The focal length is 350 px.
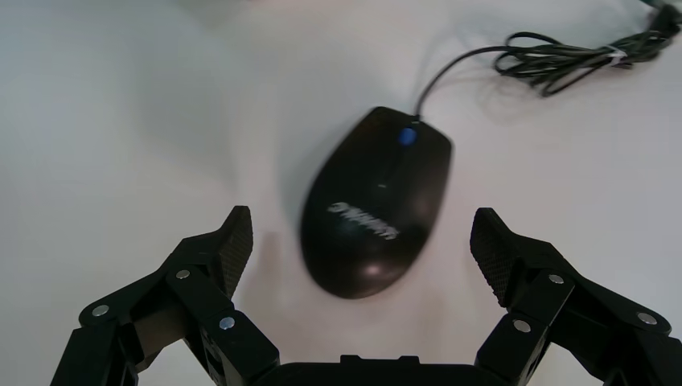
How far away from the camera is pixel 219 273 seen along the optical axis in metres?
0.109

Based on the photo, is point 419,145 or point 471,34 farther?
point 471,34

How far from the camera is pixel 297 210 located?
0.624ft

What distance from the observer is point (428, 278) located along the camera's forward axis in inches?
7.20

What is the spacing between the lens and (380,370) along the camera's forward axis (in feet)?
0.221

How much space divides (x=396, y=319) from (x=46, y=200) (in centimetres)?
18.5

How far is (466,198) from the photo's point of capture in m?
0.203

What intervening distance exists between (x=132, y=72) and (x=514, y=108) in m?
0.245

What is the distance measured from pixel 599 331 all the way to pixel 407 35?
22.5 centimetres

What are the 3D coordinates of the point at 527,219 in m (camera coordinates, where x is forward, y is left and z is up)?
(0.201, -0.106, -0.013)

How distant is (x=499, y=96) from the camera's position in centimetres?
23.7

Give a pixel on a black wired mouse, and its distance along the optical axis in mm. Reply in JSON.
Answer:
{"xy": [374, 201], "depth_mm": 162}

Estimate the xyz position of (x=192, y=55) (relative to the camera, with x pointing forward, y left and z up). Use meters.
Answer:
(0.226, 0.098, 0.092)

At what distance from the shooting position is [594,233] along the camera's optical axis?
0.656 ft

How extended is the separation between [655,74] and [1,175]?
41.9cm

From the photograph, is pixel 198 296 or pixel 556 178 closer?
pixel 198 296

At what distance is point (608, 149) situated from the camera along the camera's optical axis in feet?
0.738

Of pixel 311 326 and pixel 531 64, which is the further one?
pixel 531 64
